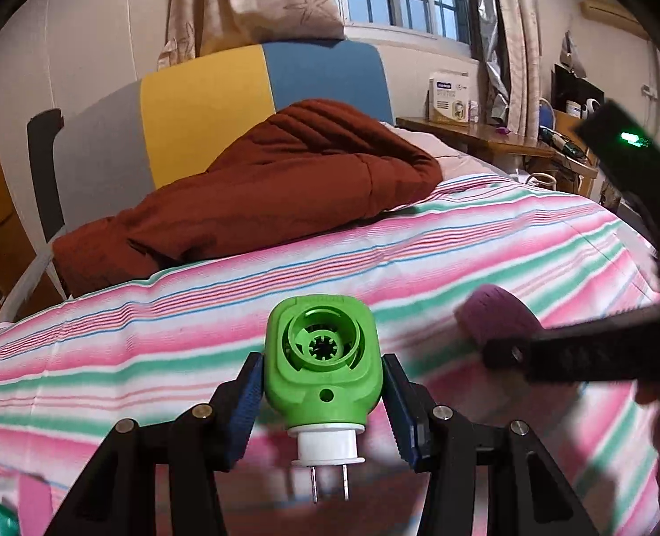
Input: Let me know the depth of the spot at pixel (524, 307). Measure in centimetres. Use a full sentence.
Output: The camera's distance to the spot at pixel (524, 307) comes out to 14.5 cm.
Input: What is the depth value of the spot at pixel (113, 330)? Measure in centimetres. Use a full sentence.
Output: The spot at pixel (113, 330) appears at a camera distance of 18.7 cm.
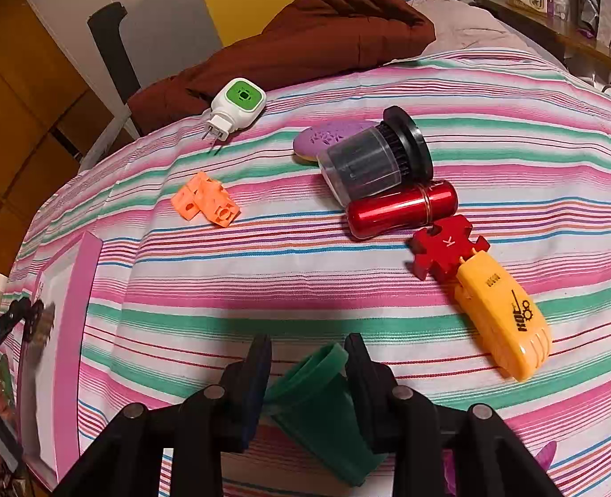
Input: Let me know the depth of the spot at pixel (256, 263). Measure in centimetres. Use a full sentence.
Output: The camera's distance to the spot at pixel (256, 263) comes out to 18.7 cm.
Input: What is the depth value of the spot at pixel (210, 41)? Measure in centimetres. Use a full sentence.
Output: The spot at pixel (210, 41) appears at a camera distance of 65.6 cm.
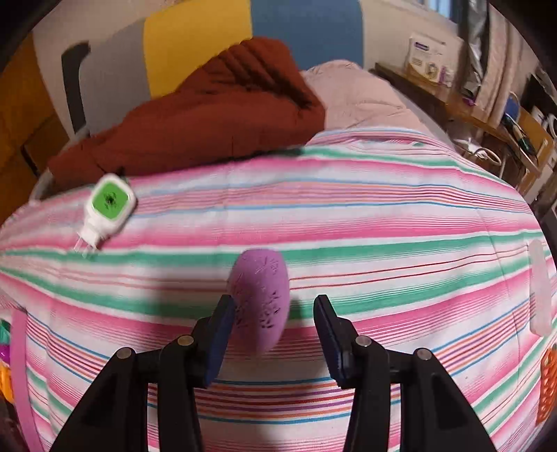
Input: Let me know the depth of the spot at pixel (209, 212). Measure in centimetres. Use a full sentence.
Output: The camera's distance to the spot at pixel (209, 212) comes out to 20.1 cm.
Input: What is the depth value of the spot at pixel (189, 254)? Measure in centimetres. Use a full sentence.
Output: The spot at pixel (189, 254) appears at a camera distance of 17.9 cm.
